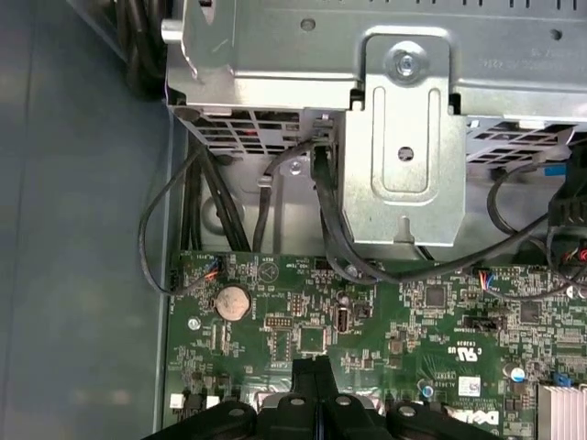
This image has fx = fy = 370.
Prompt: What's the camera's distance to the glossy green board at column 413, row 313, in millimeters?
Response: 221 millimeters.

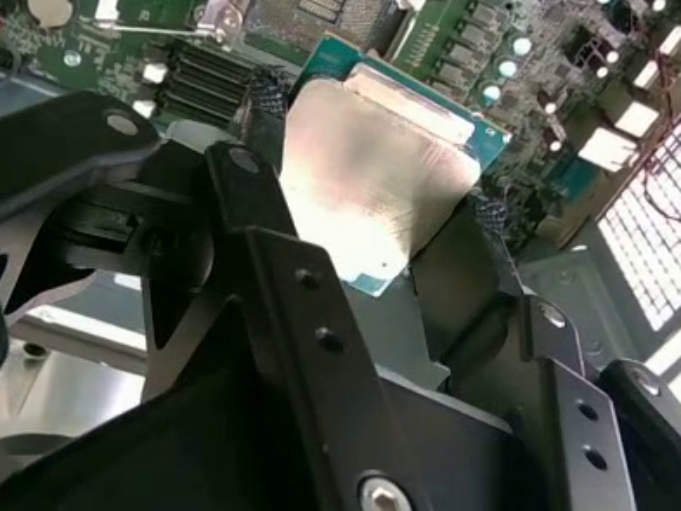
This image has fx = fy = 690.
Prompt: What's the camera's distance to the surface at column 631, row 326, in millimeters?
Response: 294 millimeters.

